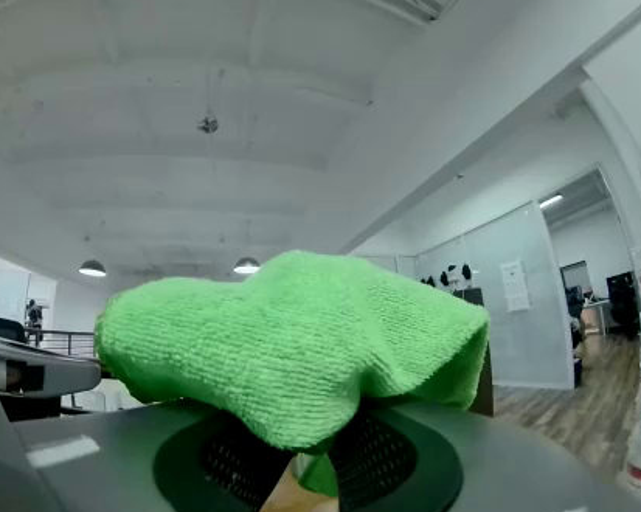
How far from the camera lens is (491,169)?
2865mm

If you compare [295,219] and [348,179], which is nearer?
[348,179]

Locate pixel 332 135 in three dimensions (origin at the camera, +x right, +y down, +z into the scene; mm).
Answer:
(174, -1670, 3056)

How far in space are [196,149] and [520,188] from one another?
443.4 cm

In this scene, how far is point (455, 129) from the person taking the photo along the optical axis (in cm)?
139.8

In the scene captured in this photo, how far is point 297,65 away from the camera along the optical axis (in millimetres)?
2092

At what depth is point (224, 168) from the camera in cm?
332.4

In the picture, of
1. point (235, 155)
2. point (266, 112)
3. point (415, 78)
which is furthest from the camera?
point (235, 155)

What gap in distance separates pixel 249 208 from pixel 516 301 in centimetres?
468.0

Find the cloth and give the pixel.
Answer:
(294, 343)

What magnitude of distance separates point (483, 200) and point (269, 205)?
366.4 centimetres

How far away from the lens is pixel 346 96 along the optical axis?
2.357 meters

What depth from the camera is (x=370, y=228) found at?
2596 mm

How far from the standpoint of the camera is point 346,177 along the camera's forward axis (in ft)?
9.864

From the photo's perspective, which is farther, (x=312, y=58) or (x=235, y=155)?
(x=235, y=155)

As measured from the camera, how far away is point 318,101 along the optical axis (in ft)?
7.895

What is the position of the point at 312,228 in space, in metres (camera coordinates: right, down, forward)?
(-0.140, -0.496, 4.228)

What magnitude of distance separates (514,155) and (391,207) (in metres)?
2.179
